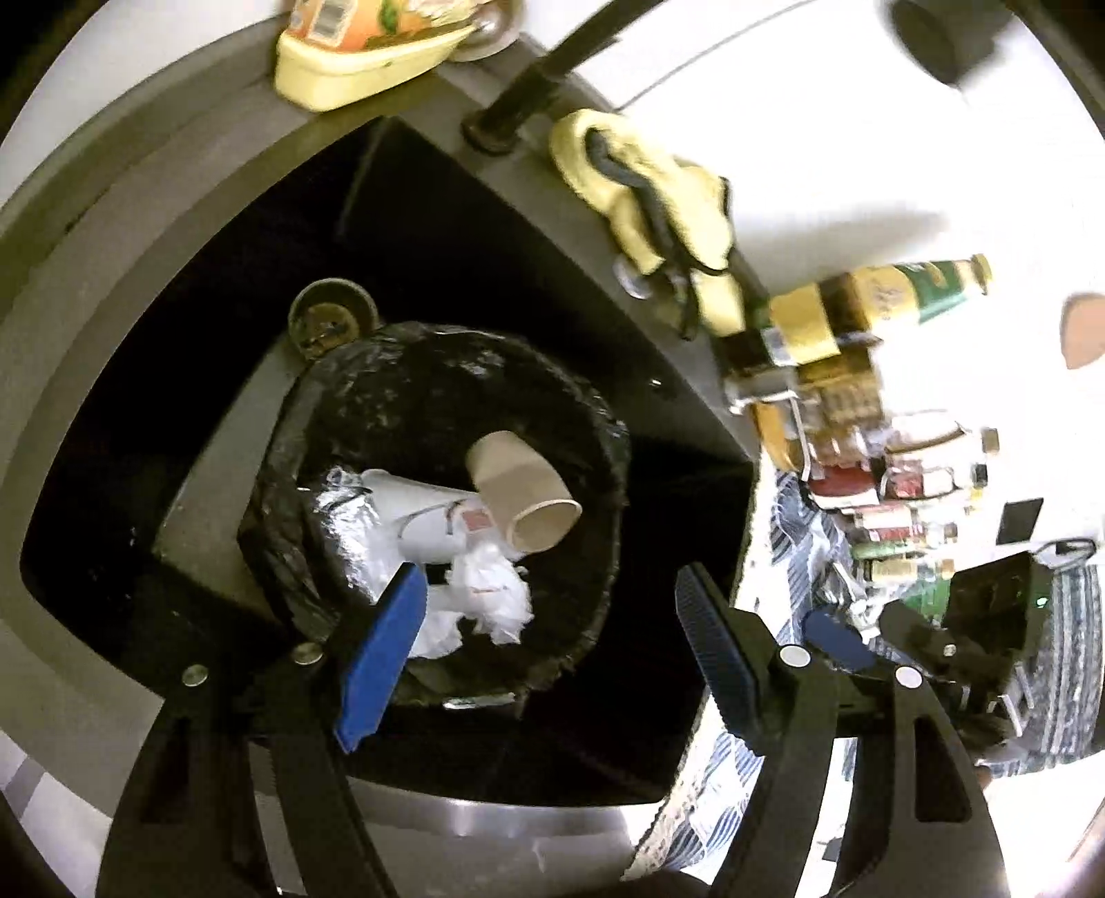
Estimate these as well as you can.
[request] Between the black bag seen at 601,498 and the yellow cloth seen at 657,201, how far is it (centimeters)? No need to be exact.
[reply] about 23 cm
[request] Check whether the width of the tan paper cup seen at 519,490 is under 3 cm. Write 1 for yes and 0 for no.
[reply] 0
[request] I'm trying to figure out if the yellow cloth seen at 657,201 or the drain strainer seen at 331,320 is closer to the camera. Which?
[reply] the yellow cloth
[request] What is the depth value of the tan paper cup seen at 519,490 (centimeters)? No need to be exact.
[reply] about 30 cm
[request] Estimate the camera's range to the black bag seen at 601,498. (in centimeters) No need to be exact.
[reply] about 33 cm
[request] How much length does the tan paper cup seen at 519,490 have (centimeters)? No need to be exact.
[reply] about 10 cm
